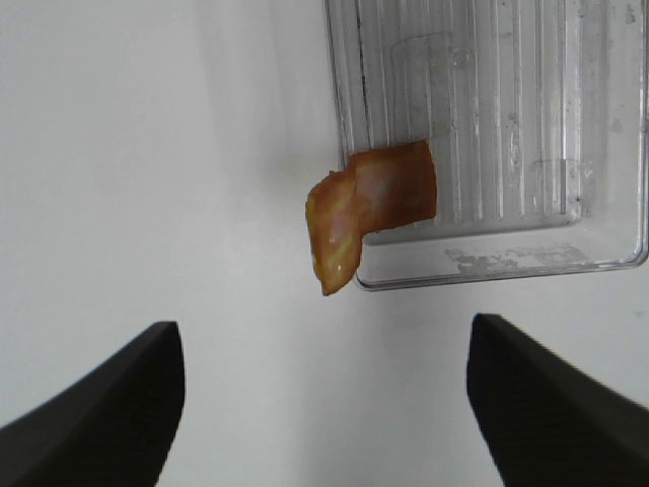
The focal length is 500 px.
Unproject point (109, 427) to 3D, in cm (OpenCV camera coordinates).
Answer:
(-3.5, 3.4, 8.2)

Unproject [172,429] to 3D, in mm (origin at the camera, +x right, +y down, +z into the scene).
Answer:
(-33, 46, 112)

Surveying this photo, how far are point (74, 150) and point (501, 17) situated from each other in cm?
23.0

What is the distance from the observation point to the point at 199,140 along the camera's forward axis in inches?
10.46

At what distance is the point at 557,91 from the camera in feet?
0.846

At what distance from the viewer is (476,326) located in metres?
0.116

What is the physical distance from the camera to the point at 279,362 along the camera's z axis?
0.292 meters

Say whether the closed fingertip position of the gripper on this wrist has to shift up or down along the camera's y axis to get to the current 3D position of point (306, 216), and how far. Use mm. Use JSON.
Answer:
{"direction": "up", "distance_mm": 33}

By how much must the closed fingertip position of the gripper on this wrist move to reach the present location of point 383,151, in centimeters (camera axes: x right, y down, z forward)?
(3.2, -6.8, 14.2)

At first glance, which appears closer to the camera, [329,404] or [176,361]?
[176,361]

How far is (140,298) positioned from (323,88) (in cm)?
15.5

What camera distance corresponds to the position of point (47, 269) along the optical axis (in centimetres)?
28.1

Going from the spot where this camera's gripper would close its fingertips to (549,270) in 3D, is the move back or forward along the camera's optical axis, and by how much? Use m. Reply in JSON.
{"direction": "forward", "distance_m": 0.108}

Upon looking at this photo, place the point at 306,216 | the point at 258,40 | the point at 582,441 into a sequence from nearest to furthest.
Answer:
the point at 582,441
the point at 306,216
the point at 258,40

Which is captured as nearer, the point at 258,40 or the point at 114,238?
the point at 258,40

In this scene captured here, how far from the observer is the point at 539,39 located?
253 mm

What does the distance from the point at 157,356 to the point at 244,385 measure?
0.673 ft

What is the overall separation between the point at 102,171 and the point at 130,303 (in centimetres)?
7.5

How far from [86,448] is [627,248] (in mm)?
285

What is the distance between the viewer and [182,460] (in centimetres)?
30.6

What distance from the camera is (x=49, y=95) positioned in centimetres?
26.1

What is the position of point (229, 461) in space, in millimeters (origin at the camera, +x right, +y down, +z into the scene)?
(-56, 145, 306)

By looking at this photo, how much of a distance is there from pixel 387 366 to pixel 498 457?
0.623 ft

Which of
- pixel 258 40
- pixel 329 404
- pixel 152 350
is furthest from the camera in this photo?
pixel 329 404

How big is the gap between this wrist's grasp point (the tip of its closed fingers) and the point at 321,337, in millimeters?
172

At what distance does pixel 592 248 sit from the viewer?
27.6 cm

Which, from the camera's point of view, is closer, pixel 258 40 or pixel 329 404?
pixel 258 40
